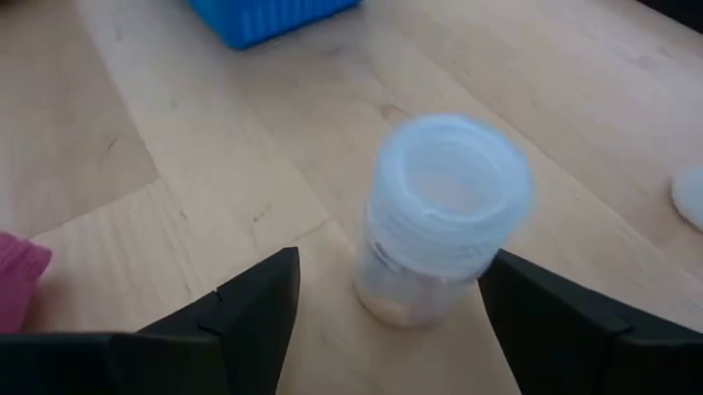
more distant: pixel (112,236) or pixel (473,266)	Pixel (112,236)
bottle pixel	(442,221)
